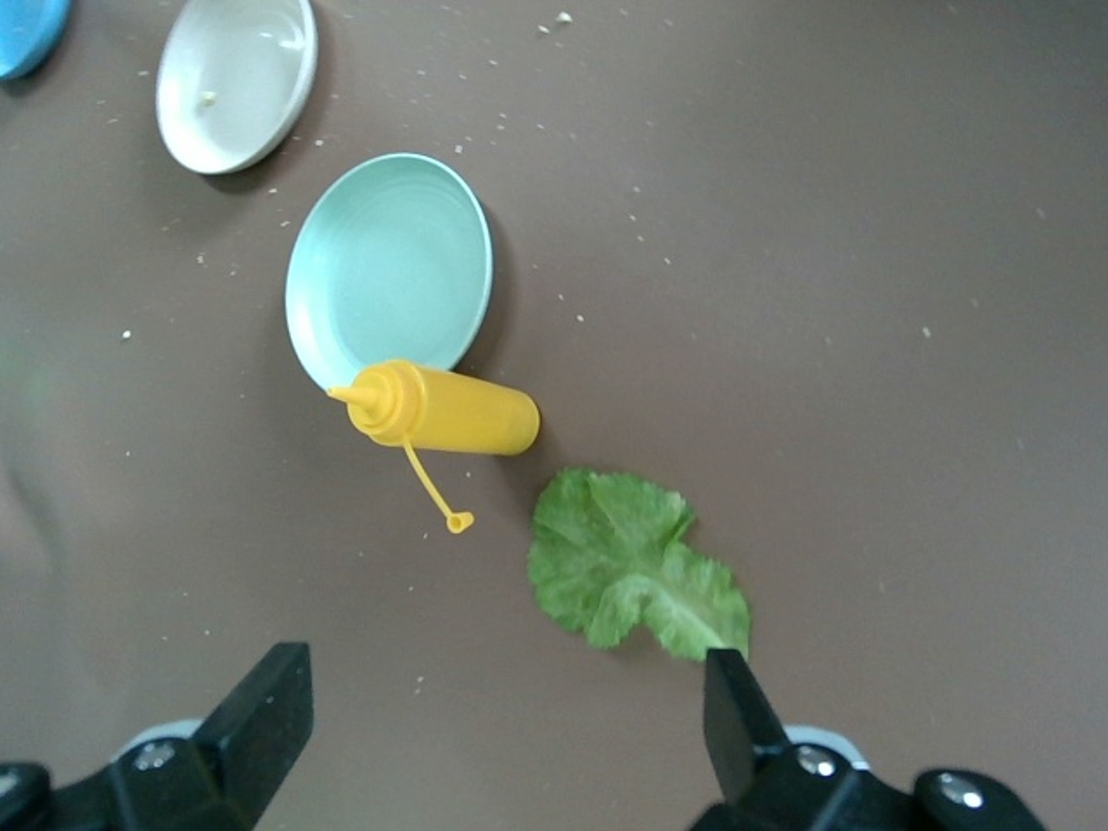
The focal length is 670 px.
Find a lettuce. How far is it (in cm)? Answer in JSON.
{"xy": [613, 570], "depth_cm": 43.2}
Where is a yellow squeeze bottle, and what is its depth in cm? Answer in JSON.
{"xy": [405, 405], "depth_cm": 34.8}
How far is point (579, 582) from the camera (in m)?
0.444
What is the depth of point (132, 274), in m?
0.689
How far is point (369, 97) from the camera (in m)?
0.568
